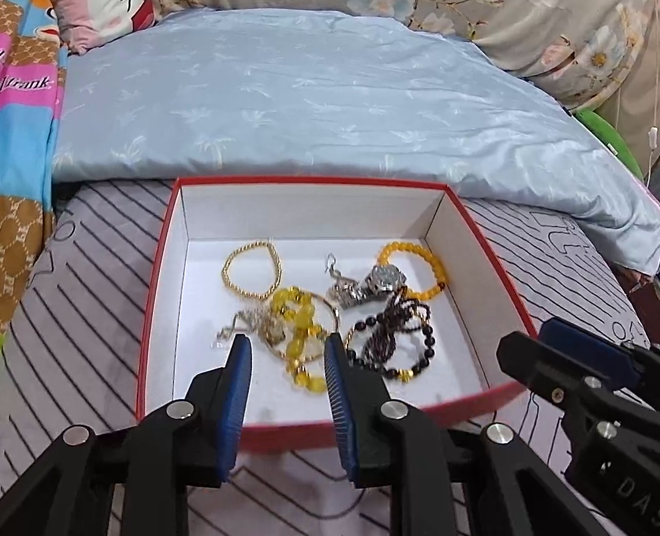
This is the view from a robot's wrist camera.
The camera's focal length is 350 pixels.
d(pixel <230, 512>, pixel <478, 27>) (mm) ... 1302
foreground pick, pixel <10, 75> vs pixel <398, 381> ... pixel <398, 381>
viewer distance to pixel <550, 55> (mm) ... 860
farther item, pixel <478, 27> vs pixel <324, 189> ... pixel <478, 27>
pixel <324, 189>–pixel <398, 381> distance (mm) ... 154
